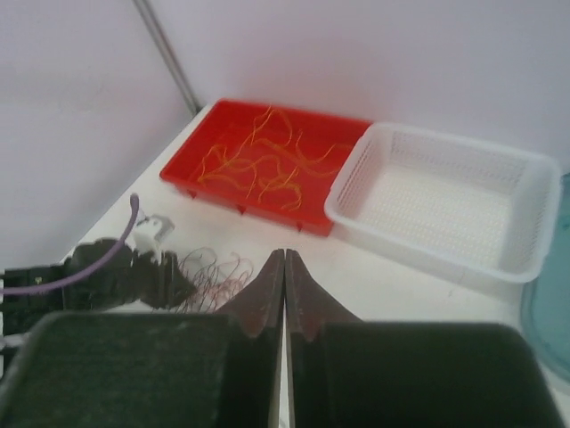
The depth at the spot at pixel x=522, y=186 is 65.0 cm.
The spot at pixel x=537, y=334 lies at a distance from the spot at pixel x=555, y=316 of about 6.1 cm.
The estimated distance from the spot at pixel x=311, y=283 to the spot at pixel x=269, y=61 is 79.4 cm.
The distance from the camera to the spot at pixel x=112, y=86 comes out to 87.0 cm.
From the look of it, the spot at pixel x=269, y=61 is 79.6 cm from the camera.
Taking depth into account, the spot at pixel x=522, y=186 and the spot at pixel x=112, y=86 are 95.1 cm apart.
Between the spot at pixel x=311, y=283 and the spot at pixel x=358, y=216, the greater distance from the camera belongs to the spot at pixel x=358, y=216.
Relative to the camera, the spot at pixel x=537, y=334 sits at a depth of 47.5 cm.
